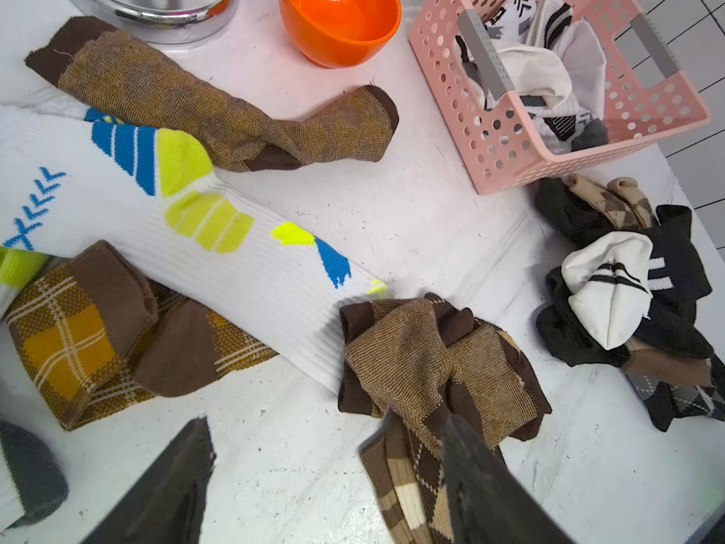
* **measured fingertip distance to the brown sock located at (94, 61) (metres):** 0.25
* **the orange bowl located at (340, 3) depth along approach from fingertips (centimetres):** 33
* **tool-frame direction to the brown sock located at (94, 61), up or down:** up
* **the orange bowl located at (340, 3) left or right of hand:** right
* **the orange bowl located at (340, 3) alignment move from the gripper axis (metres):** 0.03 right, then 0.12 up
